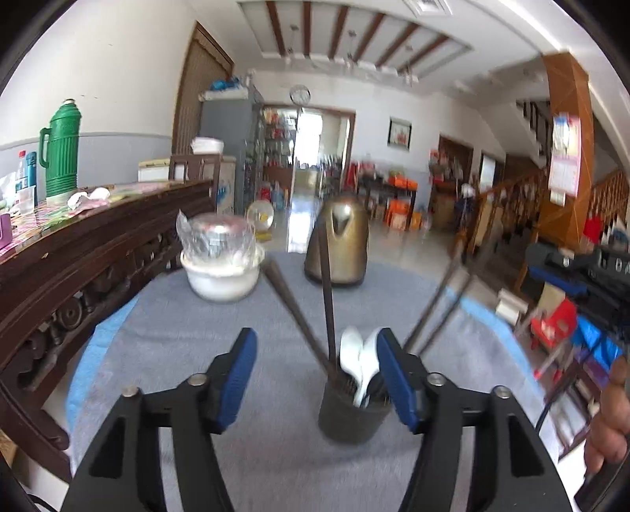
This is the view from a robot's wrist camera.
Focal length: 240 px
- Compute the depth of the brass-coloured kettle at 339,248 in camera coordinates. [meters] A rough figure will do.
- approx. 0.53 m
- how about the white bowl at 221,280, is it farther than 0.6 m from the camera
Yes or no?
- no
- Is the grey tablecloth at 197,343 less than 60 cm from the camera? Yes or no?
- yes
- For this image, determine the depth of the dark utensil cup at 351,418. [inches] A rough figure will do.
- approx. 8 in
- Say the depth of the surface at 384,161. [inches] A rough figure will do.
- approx. 165 in
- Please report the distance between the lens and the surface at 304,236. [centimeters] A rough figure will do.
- approx. 292 cm
